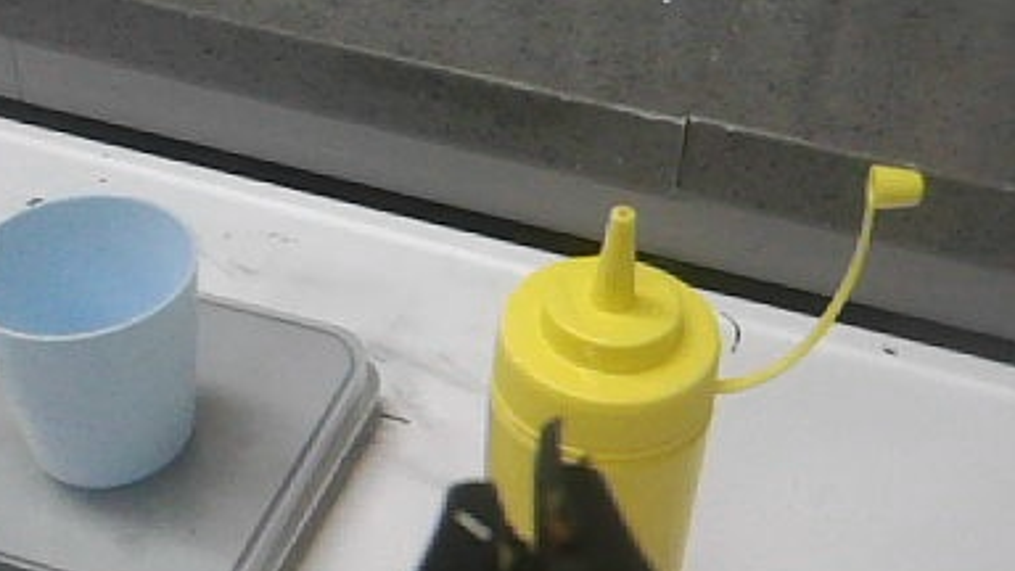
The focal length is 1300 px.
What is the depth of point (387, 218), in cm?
65.8
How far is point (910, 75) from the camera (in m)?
0.611
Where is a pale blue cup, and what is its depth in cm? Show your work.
Pixel: (80, 284)
Edge pixels: (74, 200), (88, 487)
Size in the image = sqrt((88 - 74)**2 + (487 - 200)**2) = 287 px
Physical size ~ 9.8 cm
Distance = focal length * physical size / size in the image = 1300 * 9.8 / 287 = 44.4 cm
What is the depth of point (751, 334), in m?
0.601
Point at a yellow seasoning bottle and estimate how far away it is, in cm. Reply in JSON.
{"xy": [609, 342], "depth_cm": 34.0}
